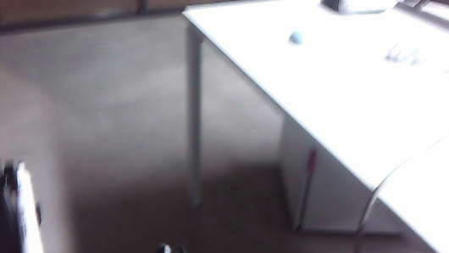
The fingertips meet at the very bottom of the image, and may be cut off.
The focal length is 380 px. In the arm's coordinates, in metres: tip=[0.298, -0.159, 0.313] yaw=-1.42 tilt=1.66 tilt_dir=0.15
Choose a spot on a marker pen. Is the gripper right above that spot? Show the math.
Marker pen: pixel (27, 226)
Going straight down, the gripper lands: below the image
Offset right in the image ≈ -0.141 m
Offset up in the image ≈ 0.166 m
Image right, in the arm's axes = (cos(yaw), sin(yaw)) = (cos(-1.42), sin(-1.42)) = (0.150, -0.989)
Image up, in the arm's axes = (-sin(yaw), cos(yaw)) = (0.989, 0.150)
Move = offset right × image right + offset up × image up = -0.141 × (0.150, -0.989) + 0.166 × (0.989, 0.150) = (0.143, 0.164) m
Target = tip + move = (0.298, -0.159) + (0.143, 0.164) = (0.441, 0.005) m
Length of the move = √(0.143² + 0.164²) = 0.218 m
Lined up (within 0.02 m)? 0.218 ≥ 0.02, so no
